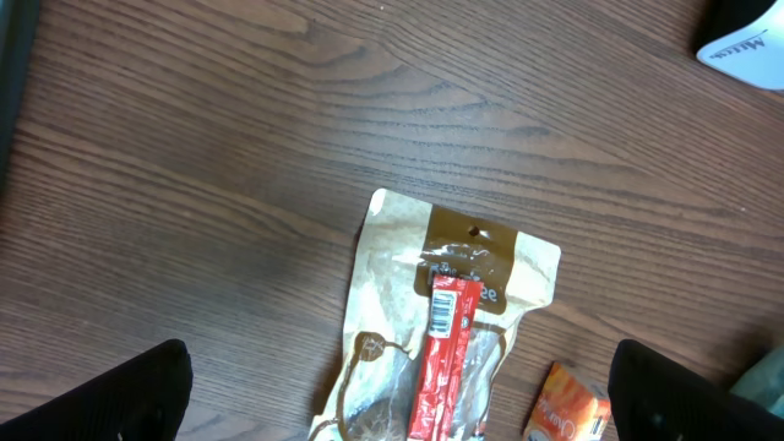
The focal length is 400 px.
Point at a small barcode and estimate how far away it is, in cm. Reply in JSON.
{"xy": [442, 308], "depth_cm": 26.4}
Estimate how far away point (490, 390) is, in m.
0.309
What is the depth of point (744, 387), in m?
0.358
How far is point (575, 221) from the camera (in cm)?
31.0
